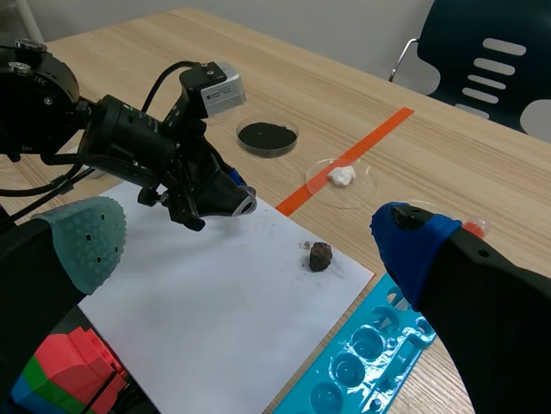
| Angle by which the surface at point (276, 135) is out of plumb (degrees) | 89 |
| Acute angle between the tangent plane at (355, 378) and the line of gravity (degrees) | 79 |
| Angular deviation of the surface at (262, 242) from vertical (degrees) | 89 |
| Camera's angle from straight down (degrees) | 43 |
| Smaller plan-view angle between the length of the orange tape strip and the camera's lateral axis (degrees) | 48 |
